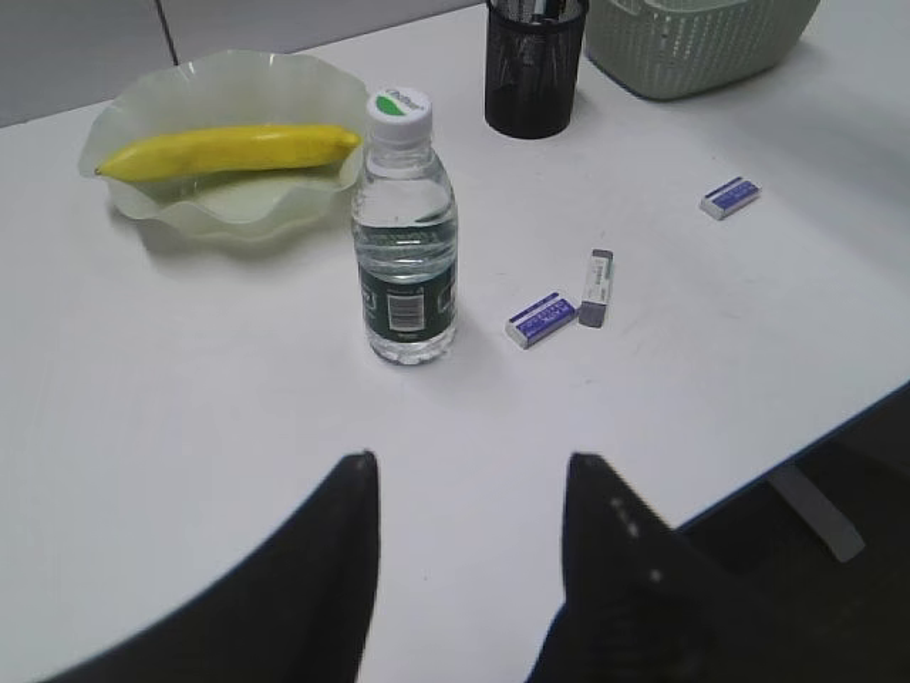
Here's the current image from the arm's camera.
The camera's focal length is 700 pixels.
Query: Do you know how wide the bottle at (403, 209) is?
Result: Approximately 55 millimeters.
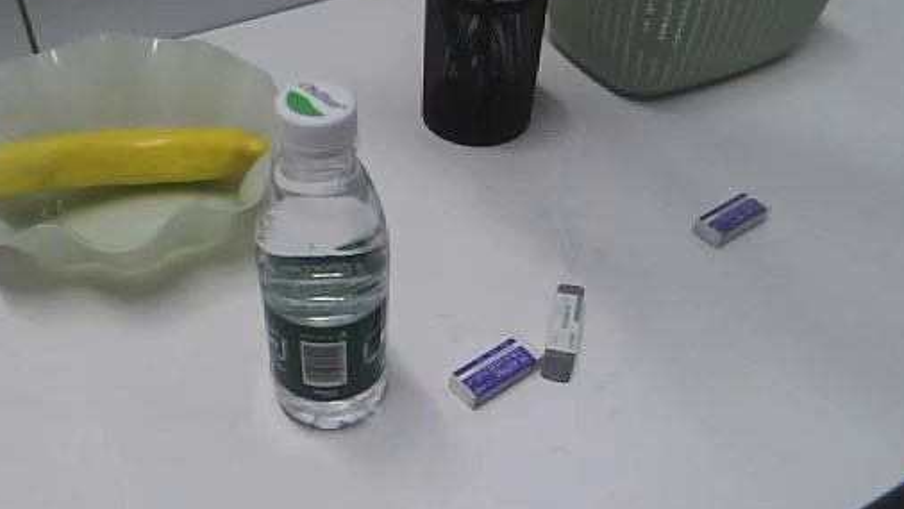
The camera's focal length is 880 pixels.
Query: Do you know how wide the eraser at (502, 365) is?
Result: Approximately 23 millimeters.
